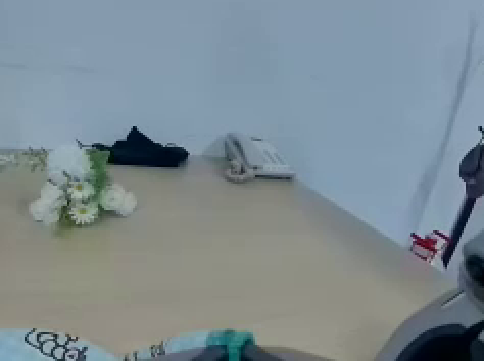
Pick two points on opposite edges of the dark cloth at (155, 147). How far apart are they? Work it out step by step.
Actual size ≈ 23.0 cm
Opposite edges: (105, 145), (186, 149)
Size in pixels = √((186 − 105)² + (149 − 145)²) = 81 px
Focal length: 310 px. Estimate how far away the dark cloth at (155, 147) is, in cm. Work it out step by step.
Distance from the camera = focal length × actual size / size in pixels = 310 × 23.0 / 81 = 88.0 cm
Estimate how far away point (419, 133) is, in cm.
134.9
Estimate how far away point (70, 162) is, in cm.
41.5
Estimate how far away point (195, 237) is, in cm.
46.5
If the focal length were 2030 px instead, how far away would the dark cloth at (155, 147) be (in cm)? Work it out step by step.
Distance from the camera = focal length × actual size / size in pixels = 2030 × 23.0 / 81 = 576.4 cm
